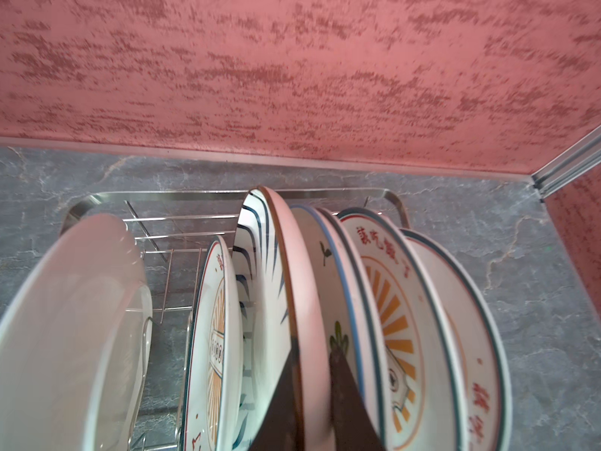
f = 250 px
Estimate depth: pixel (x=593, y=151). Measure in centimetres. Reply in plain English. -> Looking through the camera, pixel (x=593, y=151) is about 37.7 cm away.
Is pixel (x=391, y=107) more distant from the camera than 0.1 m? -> Yep.
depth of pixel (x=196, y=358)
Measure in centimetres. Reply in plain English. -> Pixel (x=196, y=358) is at a depth of 24.1 cm.
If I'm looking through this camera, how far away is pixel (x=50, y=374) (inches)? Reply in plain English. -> From where the picture was taken, pixel (x=50, y=374) is about 4.3 in away.
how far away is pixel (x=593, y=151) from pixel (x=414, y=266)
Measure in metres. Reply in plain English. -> Between pixel (x=414, y=266) and pixel (x=593, y=151), the distance is 0.494 m.
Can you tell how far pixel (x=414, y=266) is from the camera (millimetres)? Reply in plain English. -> The camera is separated from pixel (x=414, y=266) by 127 mm.
